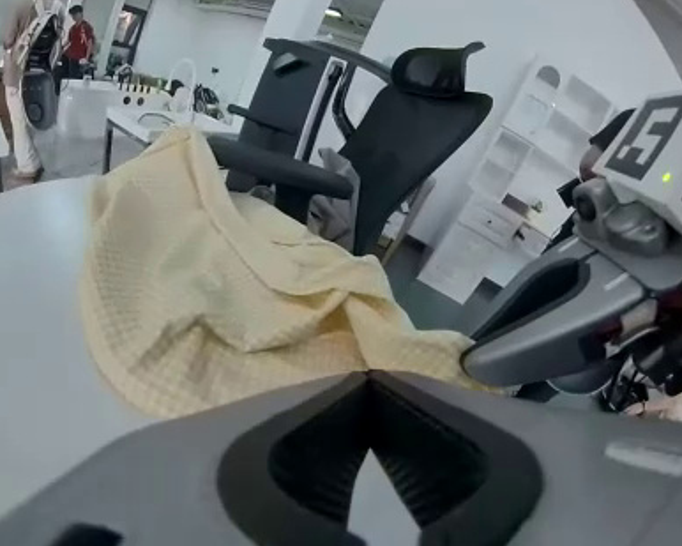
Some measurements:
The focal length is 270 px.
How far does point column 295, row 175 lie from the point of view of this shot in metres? Approximately 0.38 m.
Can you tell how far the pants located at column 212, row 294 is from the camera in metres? Approximately 0.20 m.
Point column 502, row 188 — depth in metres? Approximately 1.68 m.
